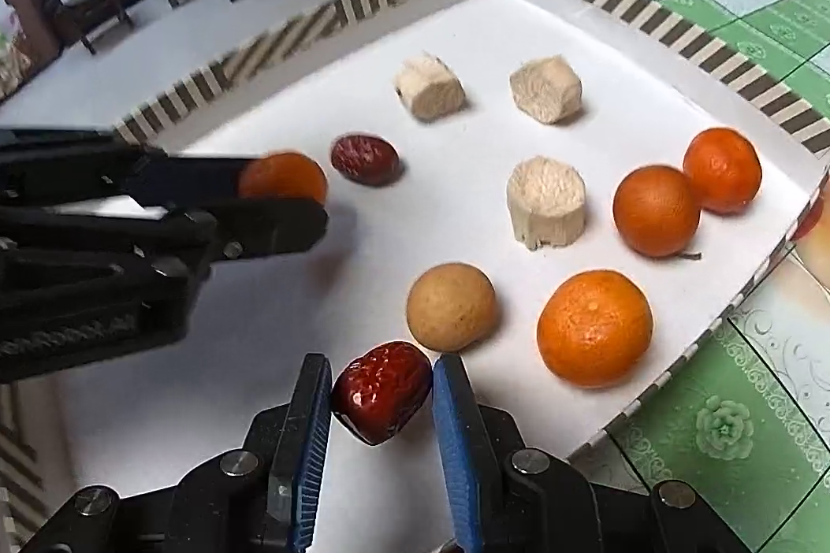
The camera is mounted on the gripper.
**Question:** Could you tell me how far apart the tan round fruit at (452,306) and the red date at (381,391) really are, in cm?
**Answer:** Approximately 3.7 cm

**Question:** For a two-finger grasp, how wide is the red date at (381,391), in cm?
**Answer:** Approximately 2.7 cm

**Question:** What's the depth to the red date at (381,391), in cm?
**Answer:** Approximately 11.0 cm

**Question:** At what distance from the camera does the tan round fruit at (452,306) appear, in cm?
**Answer:** Approximately 13.5 cm

